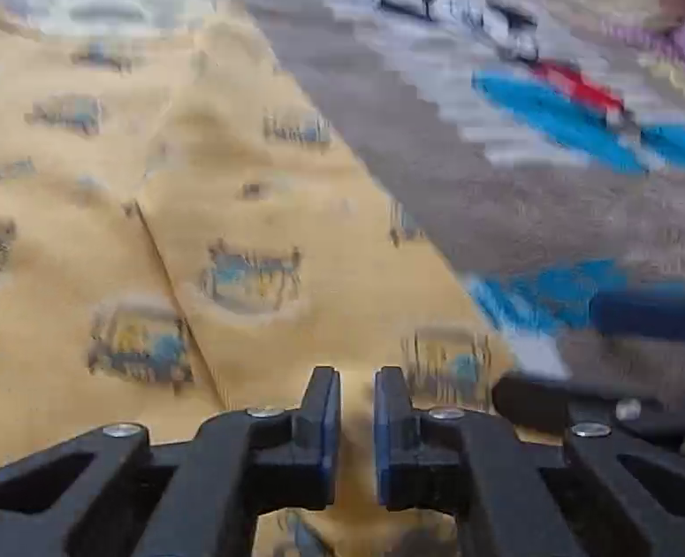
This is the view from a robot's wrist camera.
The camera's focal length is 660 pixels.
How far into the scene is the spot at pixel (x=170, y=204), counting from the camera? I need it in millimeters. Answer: 214
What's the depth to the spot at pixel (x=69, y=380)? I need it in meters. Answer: 0.157
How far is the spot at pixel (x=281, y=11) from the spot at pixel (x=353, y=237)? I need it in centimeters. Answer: 25.2
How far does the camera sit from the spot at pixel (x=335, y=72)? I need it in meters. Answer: 0.352
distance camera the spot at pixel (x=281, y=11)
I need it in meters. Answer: 0.413
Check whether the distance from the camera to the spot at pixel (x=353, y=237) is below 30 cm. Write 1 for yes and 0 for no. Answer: 1
